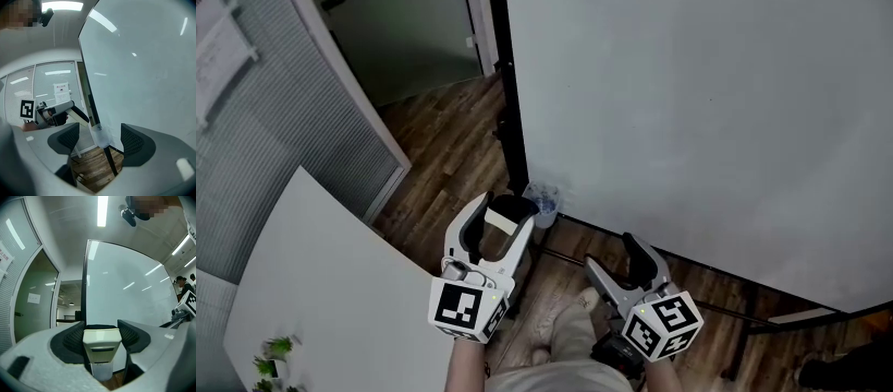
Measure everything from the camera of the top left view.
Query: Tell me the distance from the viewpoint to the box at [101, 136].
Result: I'd estimate 22.1 cm.
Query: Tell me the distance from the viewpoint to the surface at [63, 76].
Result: I'd estimate 120.1 cm.
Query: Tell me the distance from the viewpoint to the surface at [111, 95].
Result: I'd estimate 20.3 cm.
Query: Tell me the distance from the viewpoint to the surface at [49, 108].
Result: I'd estimate 14.1 cm.
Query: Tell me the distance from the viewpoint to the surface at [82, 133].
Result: I'd estimate 115.2 cm.
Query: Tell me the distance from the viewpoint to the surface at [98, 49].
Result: I'd estimate 20.6 cm.
